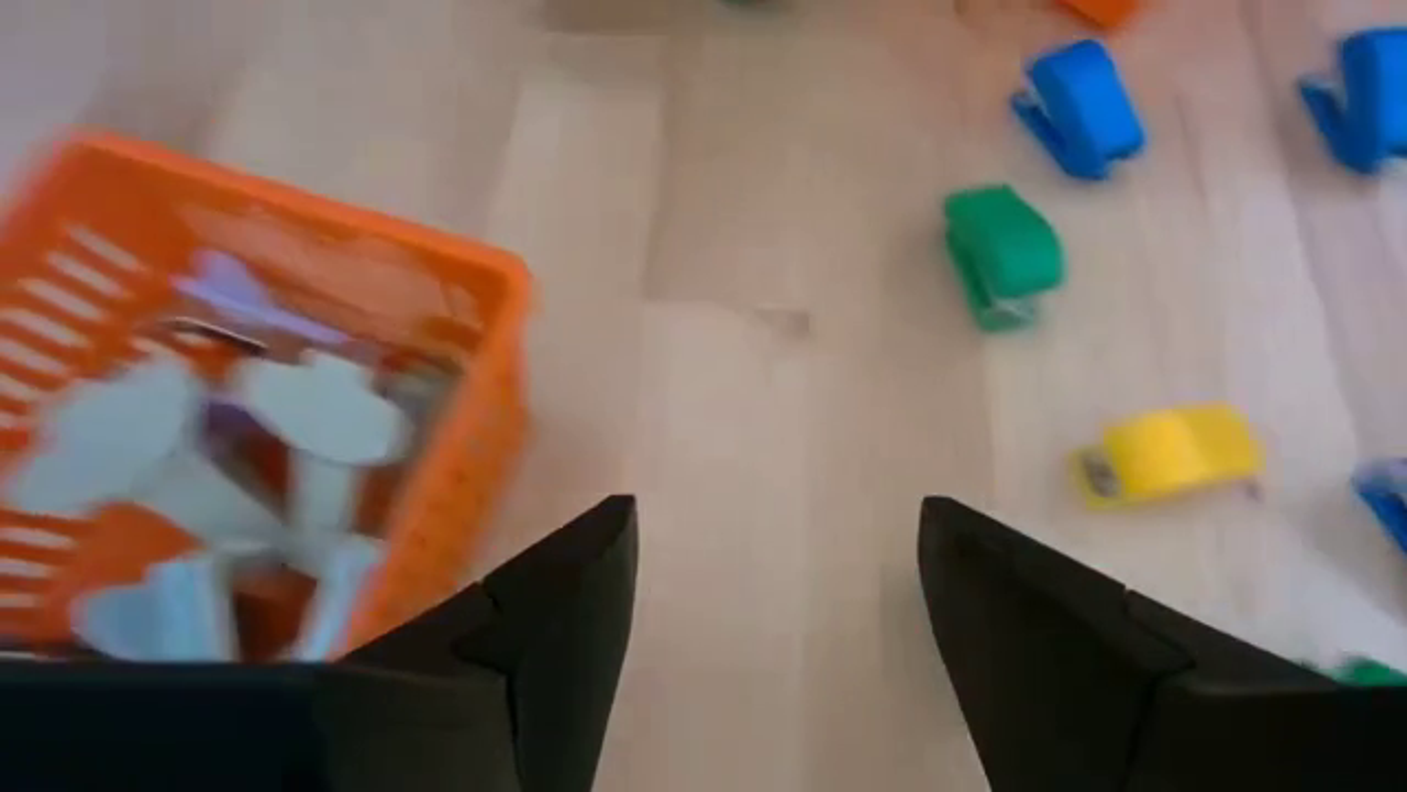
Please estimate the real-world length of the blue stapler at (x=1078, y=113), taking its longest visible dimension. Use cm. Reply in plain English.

That's around 3.7 cm.

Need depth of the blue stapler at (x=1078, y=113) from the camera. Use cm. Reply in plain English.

Its depth is about 20.0 cm.

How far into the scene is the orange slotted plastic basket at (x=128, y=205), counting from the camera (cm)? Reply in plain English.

Around 16.0 cm.

